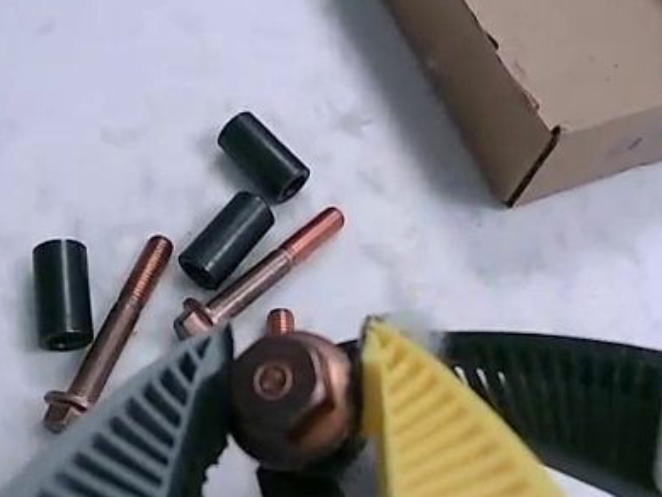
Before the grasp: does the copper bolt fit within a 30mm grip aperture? Yes.
